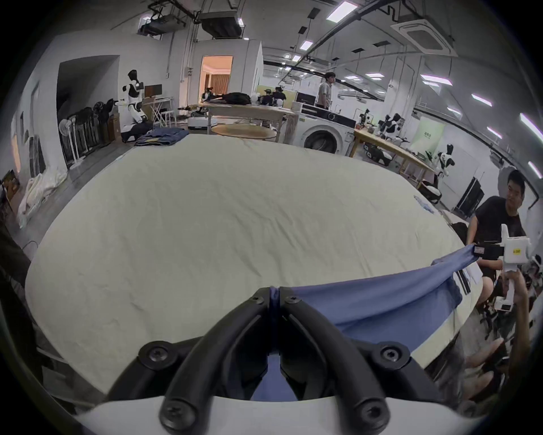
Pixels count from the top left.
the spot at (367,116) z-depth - 489.0 centimeters
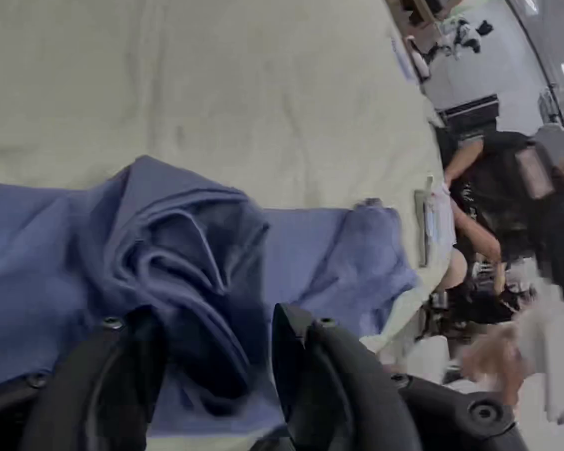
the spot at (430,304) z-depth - 285.2 centimeters
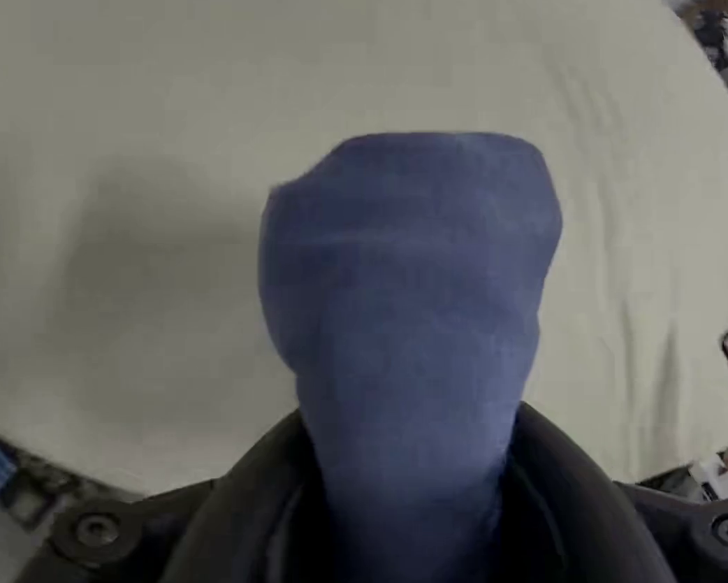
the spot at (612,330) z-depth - 36.1 centimeters
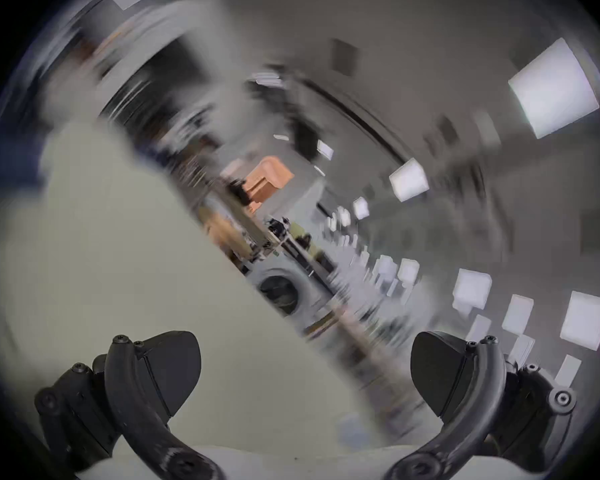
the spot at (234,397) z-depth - 28.6 centimeters
